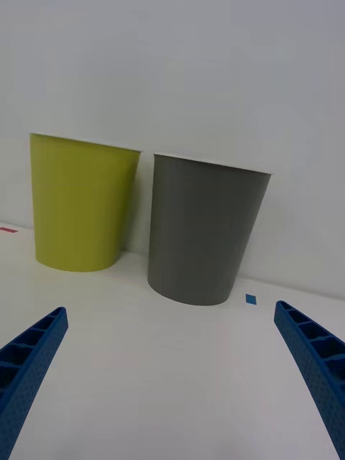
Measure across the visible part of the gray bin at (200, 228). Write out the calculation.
Physical span ~ 16.0 cm
Opposite edges: (151, 225), (246, 242)
Span in pixels = sqrt((246 - 151)**2 + (242 - 225)**2) = 97 px
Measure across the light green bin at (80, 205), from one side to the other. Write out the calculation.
Physical span ~ 16.4 cm
Opposite edges: (33, 199), (126, 214)
Span in pixels = sqrt((126 - 33)**2 + (214 - 199)**2) = 94 px
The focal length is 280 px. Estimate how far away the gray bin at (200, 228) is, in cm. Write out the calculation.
Distance from the camera = focal length * physical span / span in pixels = 280 * 16.0 / 97 = 46.2 cm
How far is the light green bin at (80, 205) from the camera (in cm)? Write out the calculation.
Distance from the camera = focal length * physical span / span in pixels = 280 * 16.4 / 94 = 48.9 cm
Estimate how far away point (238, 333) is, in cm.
40.9
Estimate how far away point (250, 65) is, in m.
0.52
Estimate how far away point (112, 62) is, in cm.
55.8
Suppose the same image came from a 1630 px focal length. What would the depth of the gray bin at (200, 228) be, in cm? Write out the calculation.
Distance from the camera = focal length * physical span / span in pixels = 1630 * 16.0 / 97 = 268.9 cm
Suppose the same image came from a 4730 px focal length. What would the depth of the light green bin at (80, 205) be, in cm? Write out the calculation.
Distance from the camera = focal length * physical span / span in pixels = 4730 * 16.4 / 94 = 825.2 cm
